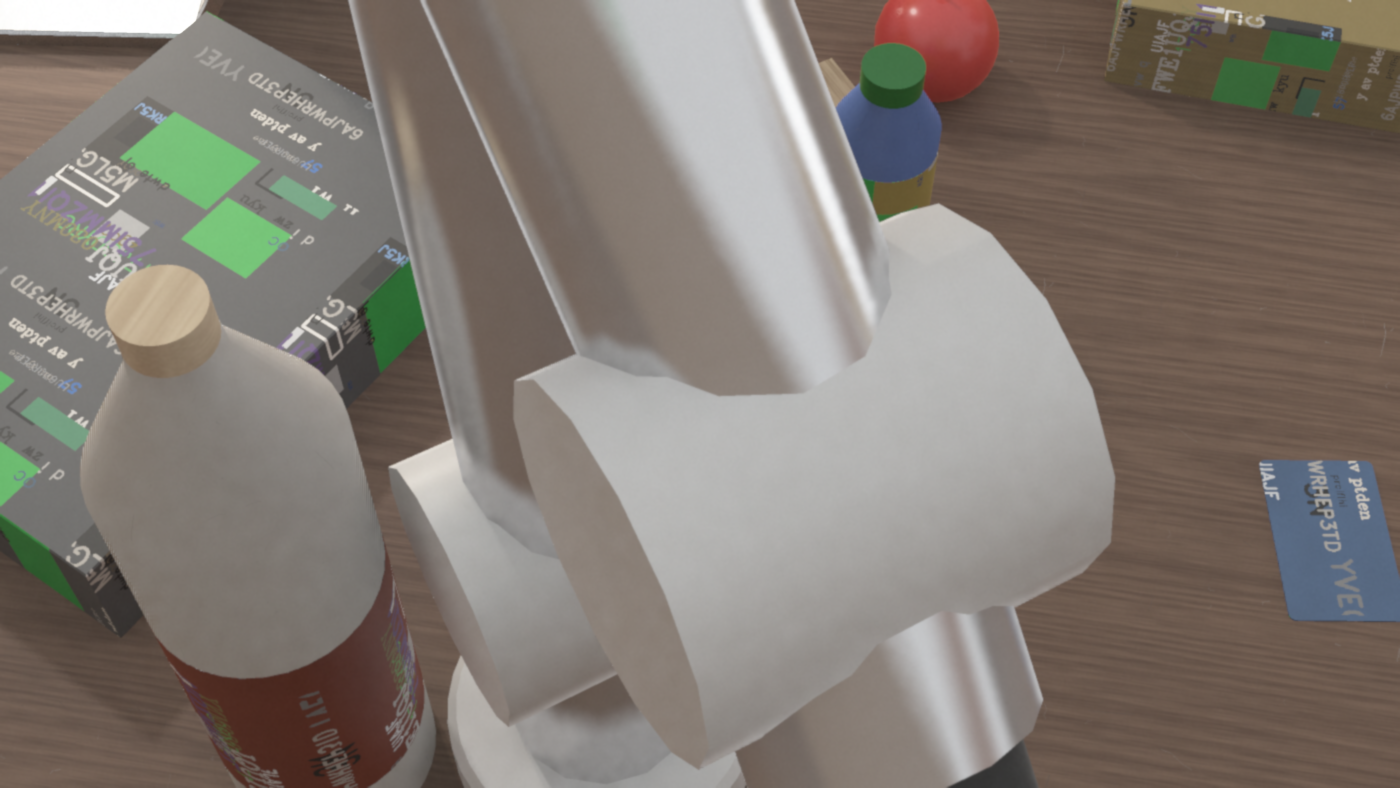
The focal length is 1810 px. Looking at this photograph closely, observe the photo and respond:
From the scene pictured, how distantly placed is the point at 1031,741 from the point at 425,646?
0.271 meters

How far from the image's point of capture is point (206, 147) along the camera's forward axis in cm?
90.5

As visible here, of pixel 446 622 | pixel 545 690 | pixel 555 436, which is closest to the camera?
pixel 555 436

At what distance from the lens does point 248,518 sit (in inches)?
22.18

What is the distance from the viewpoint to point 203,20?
95.6cm

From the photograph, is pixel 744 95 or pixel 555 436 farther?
pixel 555 436

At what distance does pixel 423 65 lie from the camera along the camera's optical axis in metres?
0.433

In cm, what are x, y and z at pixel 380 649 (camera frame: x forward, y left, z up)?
(67.0, 11.8, -9.5)

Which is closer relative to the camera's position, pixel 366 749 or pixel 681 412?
pixel 681 412

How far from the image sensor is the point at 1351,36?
94.9cm

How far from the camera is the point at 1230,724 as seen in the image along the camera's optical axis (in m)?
0.789

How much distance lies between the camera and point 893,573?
1.290 ft

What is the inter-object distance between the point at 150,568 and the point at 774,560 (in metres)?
0.270

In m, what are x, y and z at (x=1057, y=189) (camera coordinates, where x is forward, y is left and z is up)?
(0.965, -0.191, 0.109)

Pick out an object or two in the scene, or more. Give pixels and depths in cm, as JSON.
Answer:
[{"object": "card", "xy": [1331, 541], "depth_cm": 84.0}]

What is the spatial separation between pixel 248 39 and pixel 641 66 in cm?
63.1

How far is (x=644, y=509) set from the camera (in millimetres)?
376

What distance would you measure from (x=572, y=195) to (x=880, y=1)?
0.702 m
